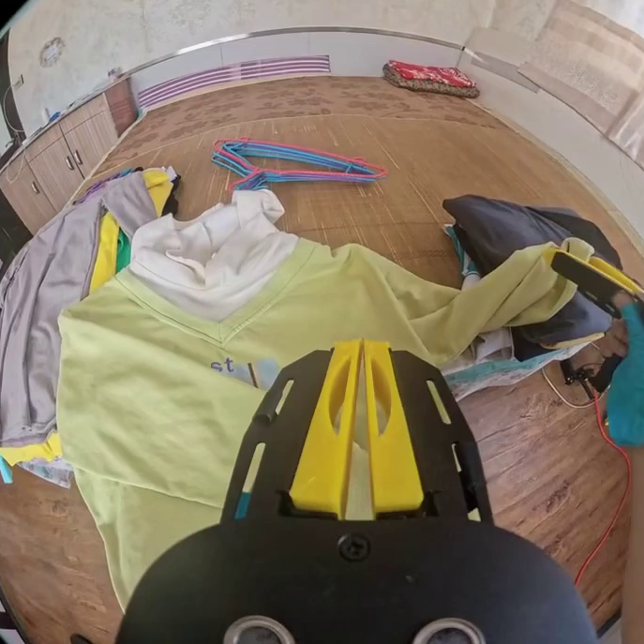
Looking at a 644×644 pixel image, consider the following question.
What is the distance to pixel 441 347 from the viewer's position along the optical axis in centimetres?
38.4

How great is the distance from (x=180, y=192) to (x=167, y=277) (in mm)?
423

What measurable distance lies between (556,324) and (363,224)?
1.460 ft

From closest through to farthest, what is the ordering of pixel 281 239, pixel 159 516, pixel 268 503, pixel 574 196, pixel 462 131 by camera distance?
1. pixel 268 503
2. pixel 159 516
3. pixel 281 239
4. pixel 574 196
5. pixel 462 131

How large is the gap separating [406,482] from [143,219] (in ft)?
2.24

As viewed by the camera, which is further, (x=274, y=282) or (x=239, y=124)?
(x=239, y=124)

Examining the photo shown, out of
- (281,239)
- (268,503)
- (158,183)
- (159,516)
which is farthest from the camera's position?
(158,183)

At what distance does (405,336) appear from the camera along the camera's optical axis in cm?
38.3

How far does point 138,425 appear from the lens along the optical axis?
338mm

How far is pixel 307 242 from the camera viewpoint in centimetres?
45.1

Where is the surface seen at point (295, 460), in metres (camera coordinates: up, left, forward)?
(-0.039, 0.009, 0.070)

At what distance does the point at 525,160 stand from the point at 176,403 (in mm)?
1533

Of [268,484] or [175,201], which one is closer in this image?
[268,484]

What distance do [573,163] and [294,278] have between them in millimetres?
1748

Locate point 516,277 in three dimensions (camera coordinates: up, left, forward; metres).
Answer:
(0.073, -0.293, 0.328)

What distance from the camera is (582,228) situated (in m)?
0.39

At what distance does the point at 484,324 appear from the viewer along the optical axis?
35.5cm

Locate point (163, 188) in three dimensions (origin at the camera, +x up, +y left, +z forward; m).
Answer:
(0.358, 0.438, 0.607)

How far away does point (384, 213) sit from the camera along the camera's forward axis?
604 millimetres

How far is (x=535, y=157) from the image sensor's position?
0.90 metres

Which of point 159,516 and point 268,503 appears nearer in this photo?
point 268,503

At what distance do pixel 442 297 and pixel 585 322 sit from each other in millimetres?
249

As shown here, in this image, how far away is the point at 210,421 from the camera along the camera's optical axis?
13.90 inches
